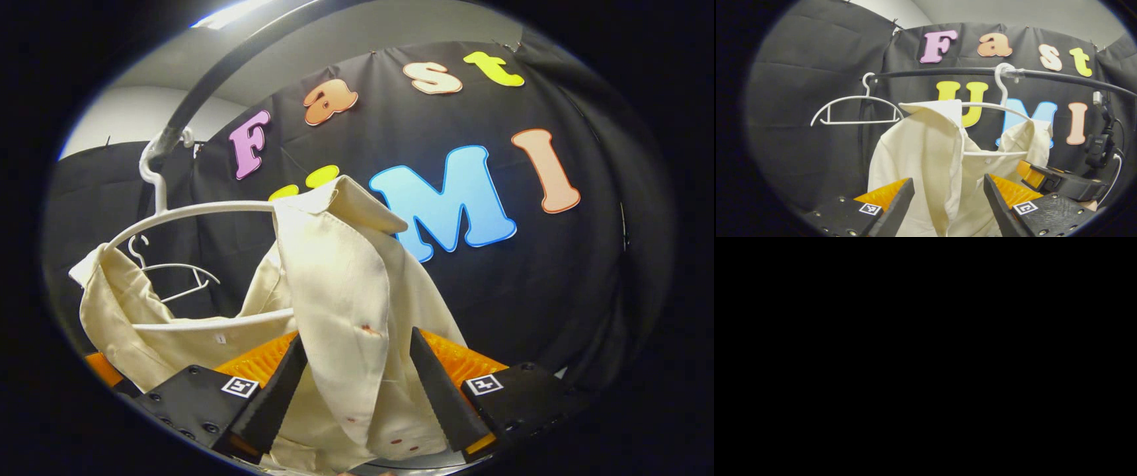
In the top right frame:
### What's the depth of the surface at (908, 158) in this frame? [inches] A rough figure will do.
That's 8 inches.

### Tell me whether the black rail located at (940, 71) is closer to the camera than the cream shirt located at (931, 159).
No

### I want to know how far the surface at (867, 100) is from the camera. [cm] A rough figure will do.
The depth is 50 centimetres.

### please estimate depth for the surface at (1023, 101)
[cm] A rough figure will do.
Around 66 centimetres.

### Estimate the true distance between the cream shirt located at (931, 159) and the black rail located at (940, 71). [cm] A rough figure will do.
~22 centimetres

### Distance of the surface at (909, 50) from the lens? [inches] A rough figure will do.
I'd estimate 40 inches.

